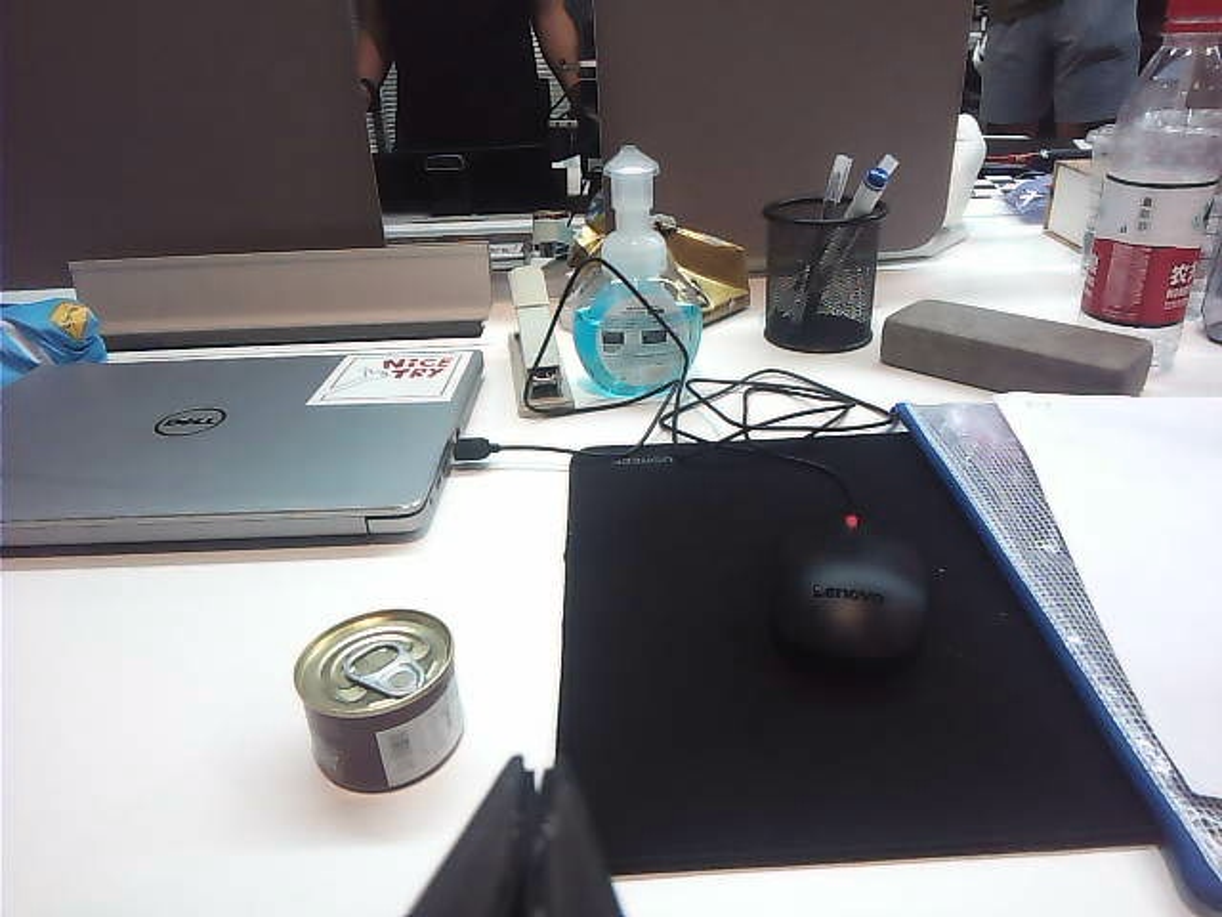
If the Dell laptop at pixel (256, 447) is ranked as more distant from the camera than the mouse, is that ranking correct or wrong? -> Correct
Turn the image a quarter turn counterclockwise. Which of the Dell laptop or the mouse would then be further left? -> The Dell laptop
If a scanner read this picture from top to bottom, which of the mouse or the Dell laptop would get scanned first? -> The Dell laptop
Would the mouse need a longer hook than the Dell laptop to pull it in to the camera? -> No
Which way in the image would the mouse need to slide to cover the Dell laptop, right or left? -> Left
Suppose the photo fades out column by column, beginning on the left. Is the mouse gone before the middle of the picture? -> No
